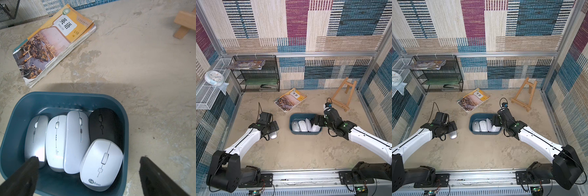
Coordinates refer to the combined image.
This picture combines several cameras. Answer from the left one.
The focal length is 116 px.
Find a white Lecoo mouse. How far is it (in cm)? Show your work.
Position in the image: (101, 164)
Edge pixels: (89, 188), (112, 141)
Size in pixels = sqrt((112 - 89)^2 + (188 - 141)^2) = 52 px
Actual size ≈ 8.7 cm
Distance = focal length * actual size / size in pixels = 116 * 8.7 / 52 = 19.4 cm
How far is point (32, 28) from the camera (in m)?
0.47
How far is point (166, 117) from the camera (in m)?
0.23
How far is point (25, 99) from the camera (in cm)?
26.9
